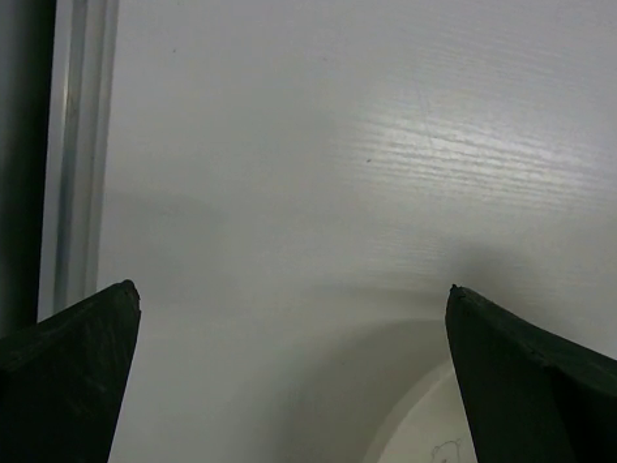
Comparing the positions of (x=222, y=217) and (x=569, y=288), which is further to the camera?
(x=569, y=288)

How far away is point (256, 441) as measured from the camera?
35.9 cm

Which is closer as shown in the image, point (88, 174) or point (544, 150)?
point (88, 174)

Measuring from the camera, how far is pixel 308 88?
323 millimetres

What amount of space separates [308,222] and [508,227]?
141mm

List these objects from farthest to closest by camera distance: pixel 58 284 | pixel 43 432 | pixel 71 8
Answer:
pixel 58 284
pixel 71 8
pixel 43 432

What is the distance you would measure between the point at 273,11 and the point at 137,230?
160mm

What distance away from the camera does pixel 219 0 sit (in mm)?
308

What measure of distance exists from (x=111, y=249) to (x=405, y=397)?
0.225 m

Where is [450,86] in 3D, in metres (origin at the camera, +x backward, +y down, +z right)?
(-0.333, -0.095, 0.093)

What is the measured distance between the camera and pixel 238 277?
0.338 m

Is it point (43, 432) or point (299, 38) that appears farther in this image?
point (299, 38)

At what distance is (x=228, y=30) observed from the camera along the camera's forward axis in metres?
0.312

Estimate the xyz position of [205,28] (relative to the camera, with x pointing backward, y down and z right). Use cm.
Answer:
(-31.0, -12.3, -6.2)

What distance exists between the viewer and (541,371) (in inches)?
3.43

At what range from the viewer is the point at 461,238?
1.153 feet

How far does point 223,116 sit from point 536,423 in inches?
10.63

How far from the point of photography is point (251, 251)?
0.336m

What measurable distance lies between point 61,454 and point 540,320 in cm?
34.7

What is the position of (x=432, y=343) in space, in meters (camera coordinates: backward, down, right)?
(-0.360, 0.080, 0.088)

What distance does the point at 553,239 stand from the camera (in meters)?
0.360

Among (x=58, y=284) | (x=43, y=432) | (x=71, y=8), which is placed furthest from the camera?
(x=58, y=284)

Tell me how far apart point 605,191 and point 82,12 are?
0.366 metres
